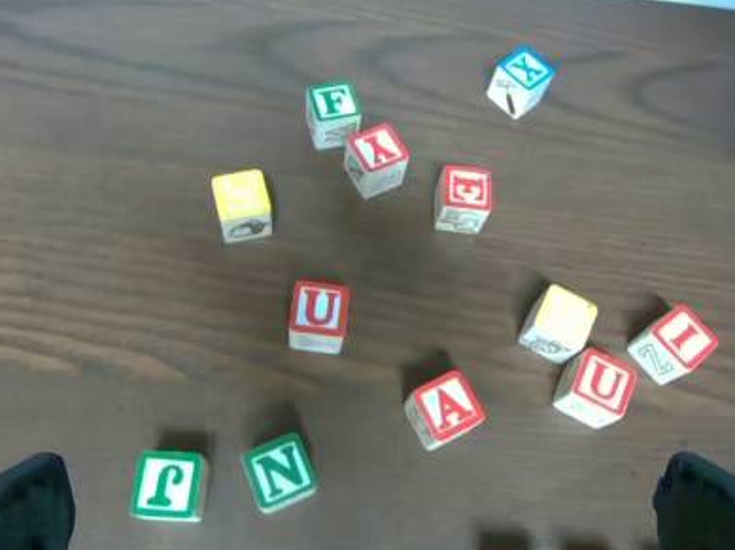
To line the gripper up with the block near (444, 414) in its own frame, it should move 4.4 cm right and 13.3 cm down.
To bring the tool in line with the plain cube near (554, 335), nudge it right.
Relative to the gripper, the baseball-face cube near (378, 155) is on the right.
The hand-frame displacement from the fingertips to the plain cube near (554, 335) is 10.9 cm right, 11.1 cm down and 22.3 cm forward.
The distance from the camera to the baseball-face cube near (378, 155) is 38.1 cm.
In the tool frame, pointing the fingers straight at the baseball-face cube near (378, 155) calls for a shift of 1.1 cm right and 3.1 cm down.
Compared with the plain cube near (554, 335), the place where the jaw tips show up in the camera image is lower.
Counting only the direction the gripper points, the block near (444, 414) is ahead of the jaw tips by 18.2 cm.
